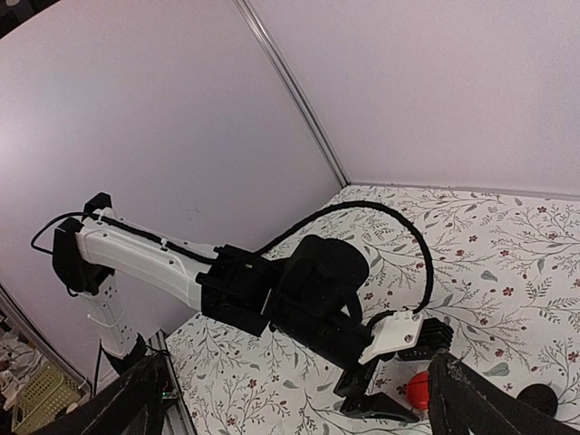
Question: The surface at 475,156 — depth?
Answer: Close to 22.0 inches.

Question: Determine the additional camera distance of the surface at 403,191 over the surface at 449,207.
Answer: Close to 6.2 inches.

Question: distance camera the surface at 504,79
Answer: Close to 16.1 inches.

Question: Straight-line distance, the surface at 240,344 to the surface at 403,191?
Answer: Estimated: 20.8 inches.

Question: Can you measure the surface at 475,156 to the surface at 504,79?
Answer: Looks like 7.4 inches.

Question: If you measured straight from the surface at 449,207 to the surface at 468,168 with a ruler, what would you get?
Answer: That's roughly 4.1 inches.

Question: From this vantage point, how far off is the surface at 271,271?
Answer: It's about 13.3 inches away.

